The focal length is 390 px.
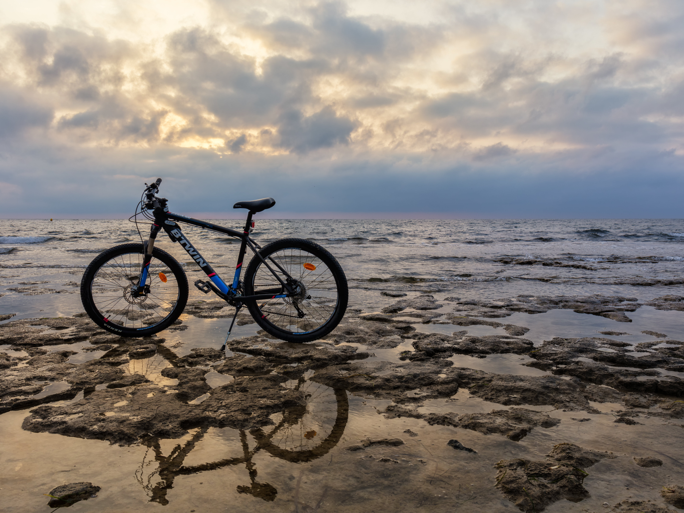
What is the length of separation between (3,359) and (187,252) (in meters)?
1.73

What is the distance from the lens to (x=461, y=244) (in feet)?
67.2

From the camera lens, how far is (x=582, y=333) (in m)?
4.05

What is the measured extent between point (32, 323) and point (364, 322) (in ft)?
12.2

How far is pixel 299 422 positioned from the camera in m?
2.22

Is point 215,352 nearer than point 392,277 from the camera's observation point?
Yes

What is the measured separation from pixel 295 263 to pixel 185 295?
1.33m

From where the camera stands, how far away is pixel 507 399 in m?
2.50

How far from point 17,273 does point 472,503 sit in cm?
1011

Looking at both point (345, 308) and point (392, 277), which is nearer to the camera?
point (345, 308)

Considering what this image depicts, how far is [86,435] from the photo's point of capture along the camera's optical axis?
2081 millimetres

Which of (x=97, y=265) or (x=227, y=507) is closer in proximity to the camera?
(x=227, y=507)

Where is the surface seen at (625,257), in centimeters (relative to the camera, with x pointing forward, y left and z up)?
(1365, -1000, -3)

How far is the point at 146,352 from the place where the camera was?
3.56 m

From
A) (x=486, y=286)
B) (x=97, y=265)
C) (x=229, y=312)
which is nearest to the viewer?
(x=97, y=265)

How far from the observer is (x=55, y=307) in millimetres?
5268

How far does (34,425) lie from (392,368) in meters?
2.28

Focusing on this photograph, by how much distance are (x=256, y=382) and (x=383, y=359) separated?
110 centimetres

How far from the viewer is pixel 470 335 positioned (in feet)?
13.0

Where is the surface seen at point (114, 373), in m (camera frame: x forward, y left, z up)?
(3.00, 1.74, -0.90)

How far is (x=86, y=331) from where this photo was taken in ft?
13.7

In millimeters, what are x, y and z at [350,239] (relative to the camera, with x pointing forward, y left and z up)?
(24575, -528, 1082)

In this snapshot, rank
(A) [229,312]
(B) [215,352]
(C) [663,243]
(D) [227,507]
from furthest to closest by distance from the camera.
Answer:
(C) [663,243] > (A) [229,312] > (B) [215,352] > (D) [227,507]
